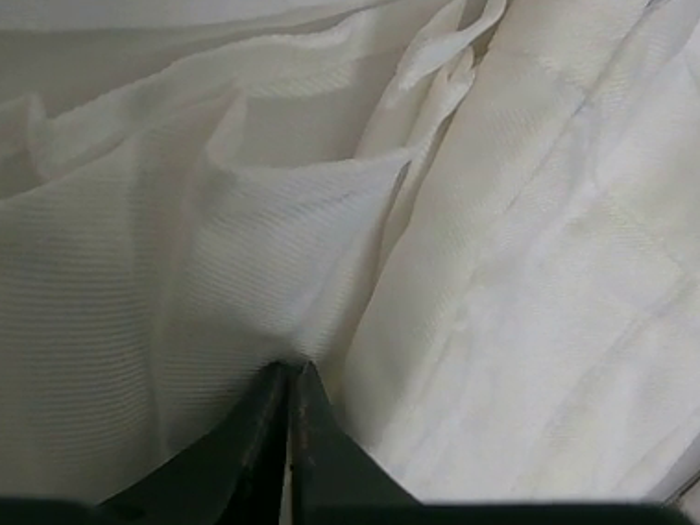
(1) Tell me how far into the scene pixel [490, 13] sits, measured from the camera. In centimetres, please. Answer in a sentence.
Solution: The distance between the lens and pixel [490, 13] is 12.6 cm.
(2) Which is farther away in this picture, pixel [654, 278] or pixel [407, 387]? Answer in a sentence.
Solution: Of the two, pixel [654, 278] and pixel [407, 387], the farther is pixel [654, 278].
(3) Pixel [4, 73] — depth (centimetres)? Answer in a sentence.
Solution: The estimated depth of pixel [4, 73] from the camera is 8.0 cm.
